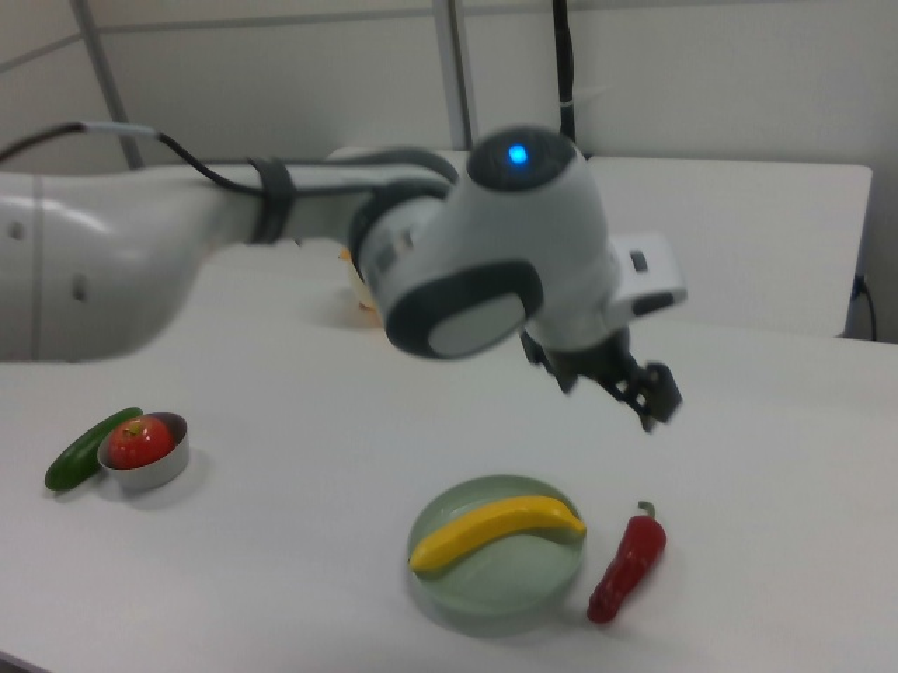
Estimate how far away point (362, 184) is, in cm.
62.4
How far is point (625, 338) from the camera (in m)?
0.70
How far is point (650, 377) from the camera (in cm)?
70.9
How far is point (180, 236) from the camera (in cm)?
49.6
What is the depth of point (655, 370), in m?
0.71
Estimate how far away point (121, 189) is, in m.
0.49
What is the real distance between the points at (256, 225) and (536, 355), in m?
0.31
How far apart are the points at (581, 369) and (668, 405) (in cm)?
9.9
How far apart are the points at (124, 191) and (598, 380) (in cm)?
41.8
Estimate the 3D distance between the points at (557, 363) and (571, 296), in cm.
10.9
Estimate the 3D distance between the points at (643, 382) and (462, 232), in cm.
25.0
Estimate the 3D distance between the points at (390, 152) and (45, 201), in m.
0.26
